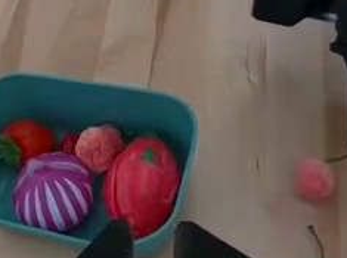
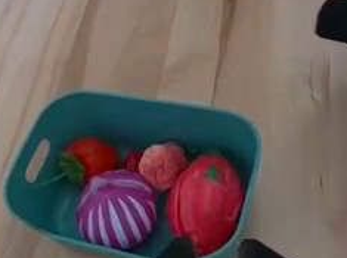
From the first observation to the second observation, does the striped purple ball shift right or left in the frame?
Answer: right
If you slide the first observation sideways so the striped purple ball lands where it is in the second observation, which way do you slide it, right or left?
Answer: right
